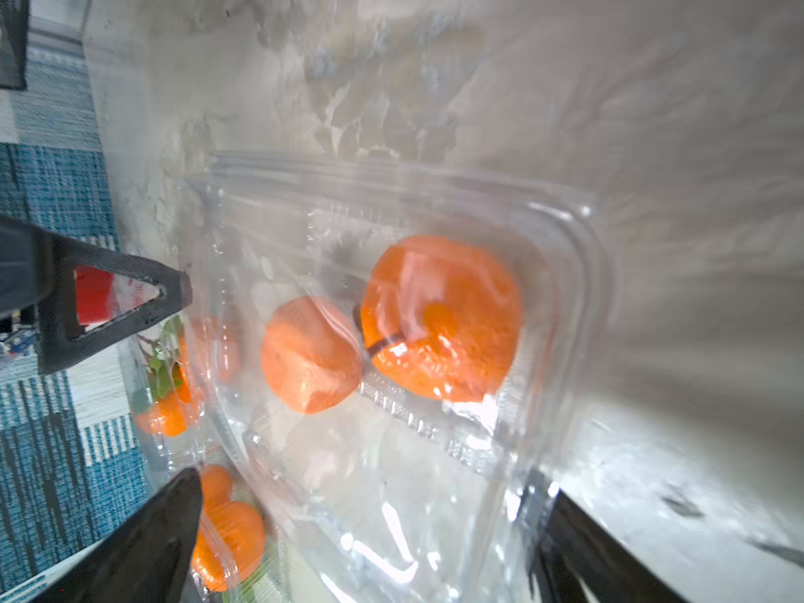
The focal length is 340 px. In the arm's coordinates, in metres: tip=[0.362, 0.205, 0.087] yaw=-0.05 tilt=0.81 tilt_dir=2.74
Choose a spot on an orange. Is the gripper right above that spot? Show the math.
Orange: at (441, 310)
Spot straight below the gripper: (478, 401)
Offset right in the picture ≈ 0.000 m
Offset up in the picture ≈ 0.043 m
Picture right, in the arm's axes = (cos(yaw), sin(yaw)) = (cos(-0.05), sin(-0.05)) = (0.999, -0.050)
Picture up, in the arm's axes = (-sin(yaw), cos(yaw)) = (0.050, 0.999)
Move = offset right × picture right + offset up × picture up = 0.000 × (0.999, -0.050) + 0.043 × (0.050, 0.999) = (0.002, 0.043) m
Goal = tip + move = (0.362, 0.205) + (0.002, 0.043) = (0.364, 0.248) m
Distance to move = √(0.002² + 0.043²) = 0.043 m
Lined up (within 0.02 m)? 0.043 ≥ 0.02, so no
